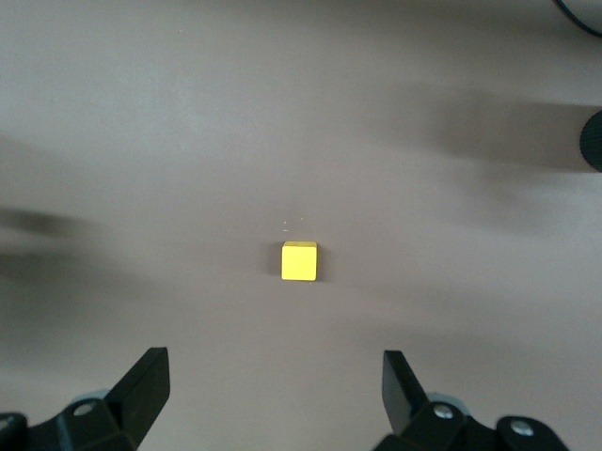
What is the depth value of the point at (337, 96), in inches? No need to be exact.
21 in

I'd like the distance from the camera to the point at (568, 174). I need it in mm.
538 mm

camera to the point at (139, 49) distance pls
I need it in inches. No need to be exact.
22 in

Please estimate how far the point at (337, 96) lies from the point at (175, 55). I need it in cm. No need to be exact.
25 cm

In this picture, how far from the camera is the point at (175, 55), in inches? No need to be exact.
21 in

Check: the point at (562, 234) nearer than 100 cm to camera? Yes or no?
Yes

